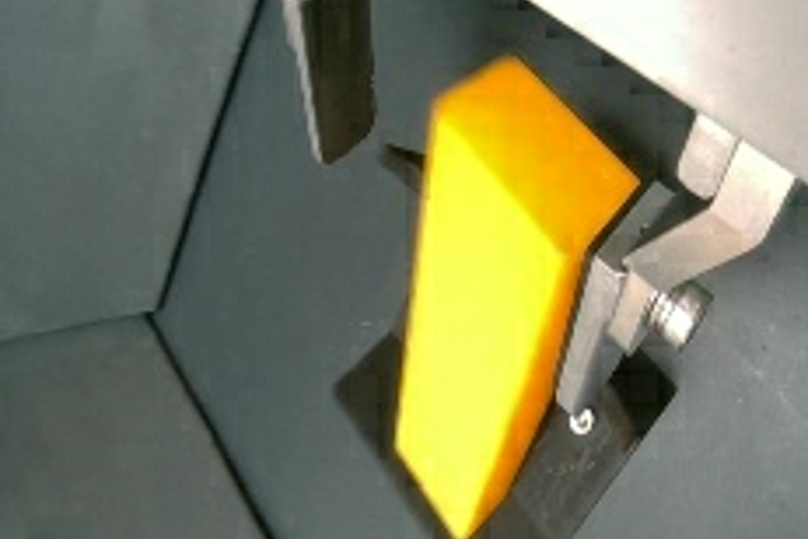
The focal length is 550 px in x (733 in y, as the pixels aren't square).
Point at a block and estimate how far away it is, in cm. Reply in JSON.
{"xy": [515, 194], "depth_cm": 13.2}
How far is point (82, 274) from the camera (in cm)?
40.0
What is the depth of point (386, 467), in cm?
26.6
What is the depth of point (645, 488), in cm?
23.6
